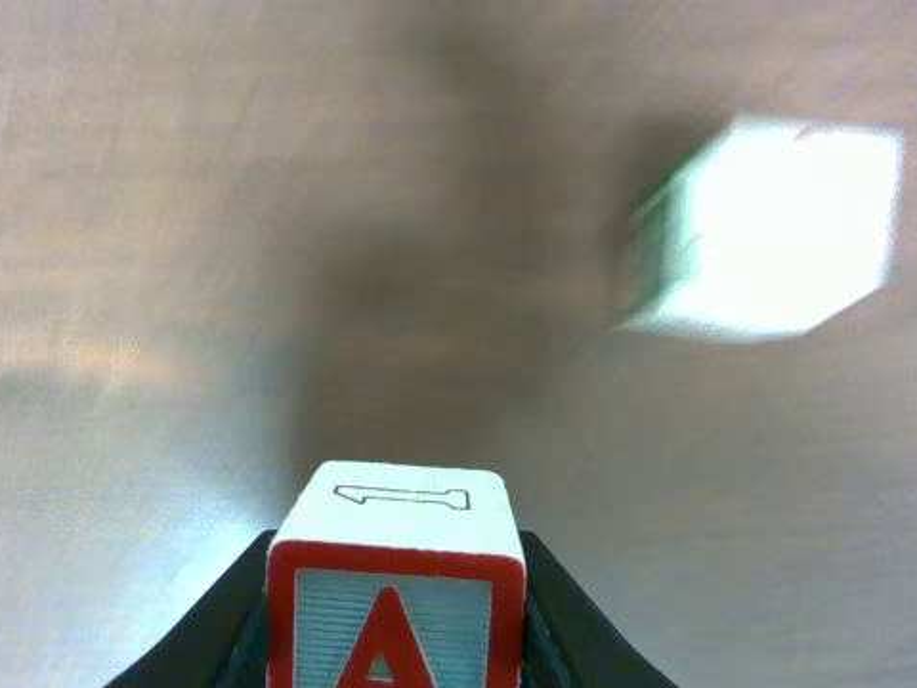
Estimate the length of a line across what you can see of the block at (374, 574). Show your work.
True size ≈ 3.0 cm
Edge pixels: (268, 574), (524, 574)
Size in the image = 524 − 268 = 256 px
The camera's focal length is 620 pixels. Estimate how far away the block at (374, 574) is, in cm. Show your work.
Distance = focal length × true size ÷ size in the image = 620 × 3.0 ÷ 256 = 7.3 cm
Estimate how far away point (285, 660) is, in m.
0.07
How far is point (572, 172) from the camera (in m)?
0.15
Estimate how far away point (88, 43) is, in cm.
15.5
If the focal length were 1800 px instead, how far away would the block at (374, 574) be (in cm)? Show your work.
Distance = focal length × true size ÷ size in the image = 1800 × 3.0 ÷ 256 = 21.1 cm
